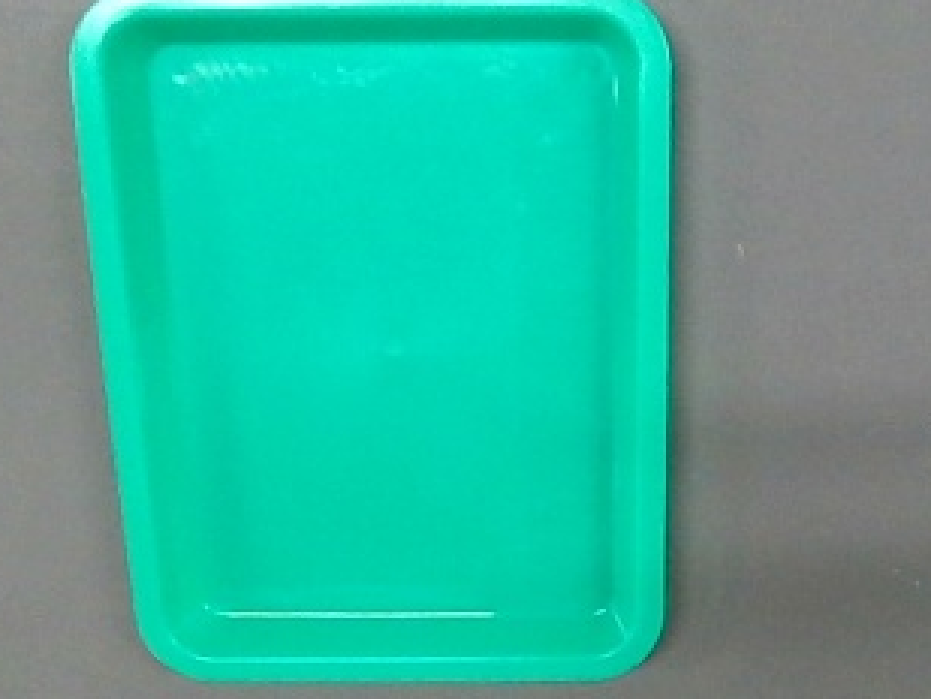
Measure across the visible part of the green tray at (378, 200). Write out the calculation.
Real span ~ 26.2 cm
Edges: (100, 331), (664, 331)
Apparent span = 664 - 100 = 564 px
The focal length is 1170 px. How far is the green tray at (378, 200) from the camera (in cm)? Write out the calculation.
Depth = focal length * real span / apparent span = 1170 * 26.2 / 564 = 54.4 cm
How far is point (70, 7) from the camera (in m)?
0.53
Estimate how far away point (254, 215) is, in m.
0.55
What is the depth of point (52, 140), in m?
0.55
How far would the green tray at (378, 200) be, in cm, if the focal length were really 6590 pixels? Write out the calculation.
Depth = focal length * real span / apparent span = 6590 * 26.2 / 564 = 306.1 cm
